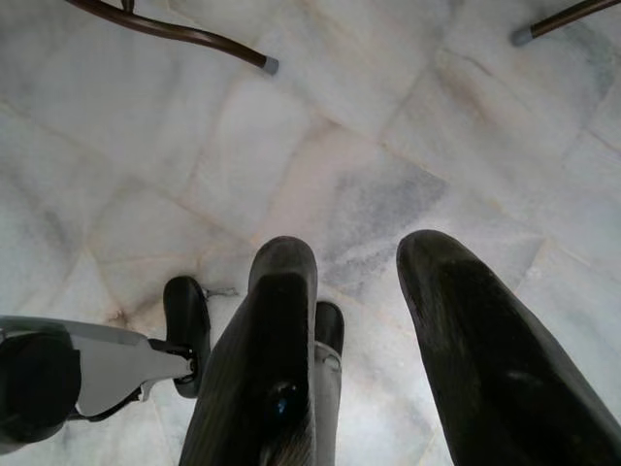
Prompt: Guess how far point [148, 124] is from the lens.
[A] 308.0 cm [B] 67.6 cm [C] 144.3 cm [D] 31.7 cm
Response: [B]

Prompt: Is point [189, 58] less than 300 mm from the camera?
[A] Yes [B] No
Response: [B]

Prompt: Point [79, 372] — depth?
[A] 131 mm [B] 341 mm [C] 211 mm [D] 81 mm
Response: [B]

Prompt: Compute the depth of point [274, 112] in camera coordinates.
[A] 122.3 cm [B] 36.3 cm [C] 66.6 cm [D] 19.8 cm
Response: [C]

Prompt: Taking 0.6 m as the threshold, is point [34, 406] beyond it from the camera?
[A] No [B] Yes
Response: [A]

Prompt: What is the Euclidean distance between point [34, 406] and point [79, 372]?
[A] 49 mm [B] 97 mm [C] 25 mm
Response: [A]

